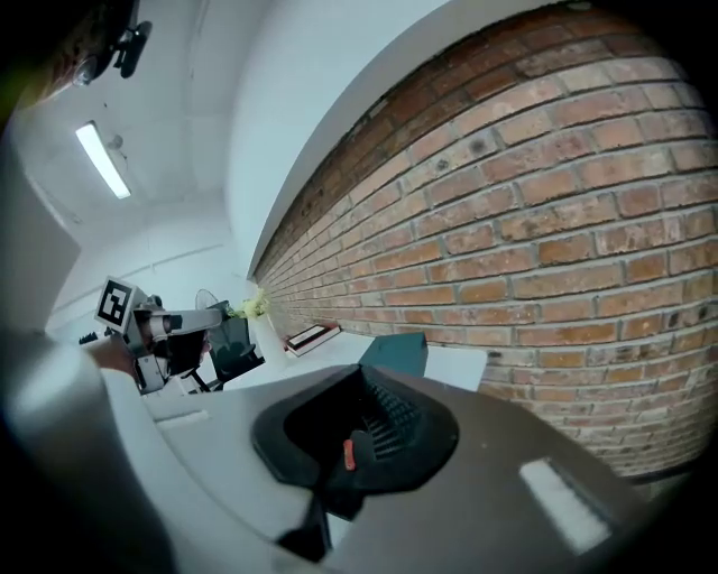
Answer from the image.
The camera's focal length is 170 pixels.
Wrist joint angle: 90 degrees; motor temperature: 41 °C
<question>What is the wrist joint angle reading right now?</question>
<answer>90 degrees</answer>
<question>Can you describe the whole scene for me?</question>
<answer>This is a wide, fisheye view of an indoor space with a brick wall on the right and a white ceiling with a bright light on the left. A dark gripper-like part is in the foreground, with a white surface behind it holding a dark teal object and a white vase of pale flowers. On the left is a device with a black-and-white square marker on it.</answer>
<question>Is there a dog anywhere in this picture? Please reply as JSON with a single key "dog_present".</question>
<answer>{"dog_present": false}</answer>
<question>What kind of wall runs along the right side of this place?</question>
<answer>It is an exposed brick wall in reddish and tan tones.</answer>
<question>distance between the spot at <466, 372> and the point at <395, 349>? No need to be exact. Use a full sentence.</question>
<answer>The point at <395, 349> lies at a distance from the spot at <466, 372> of about 18 cm.</answer>
